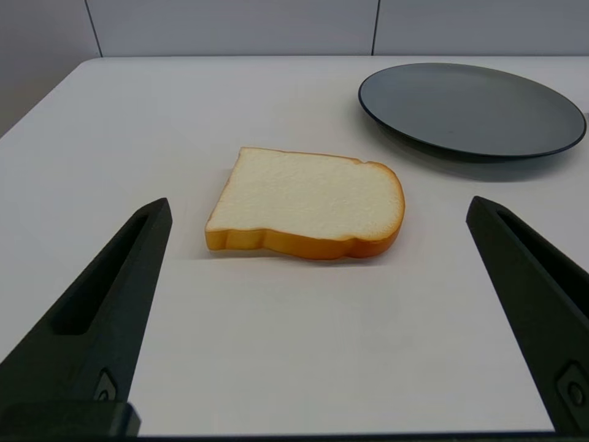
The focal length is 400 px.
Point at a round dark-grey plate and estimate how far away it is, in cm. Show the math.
Pixel: (475, 111)
Edge pixels: (360, 89), (584, 131)
Apparent size = √((584 - 360)² + (131 - 89)²) = 228 px
Actual size ≈ 22.3 cm
Depth = focal length · actual size / apparent size = 400 · 22.3 / 228 = 39.1 cm
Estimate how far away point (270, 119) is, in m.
0.434
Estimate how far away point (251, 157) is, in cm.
33.4
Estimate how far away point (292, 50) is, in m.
0.591
